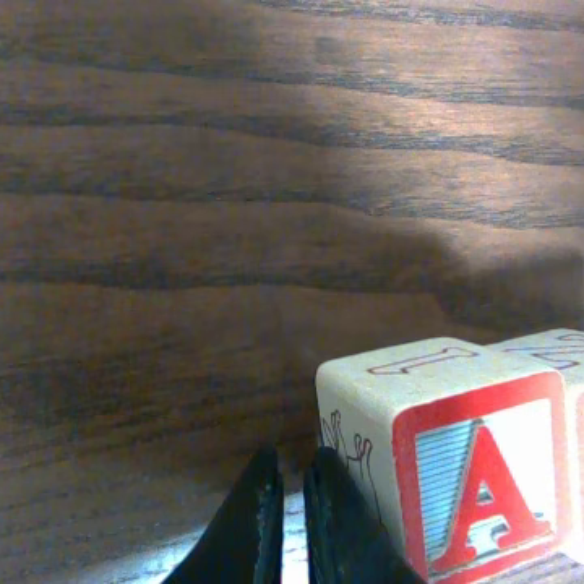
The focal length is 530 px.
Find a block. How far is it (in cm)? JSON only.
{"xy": [442, 407], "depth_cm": 7.3}
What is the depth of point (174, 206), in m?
0.09
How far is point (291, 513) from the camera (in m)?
0.10
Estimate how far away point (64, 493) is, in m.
0.09
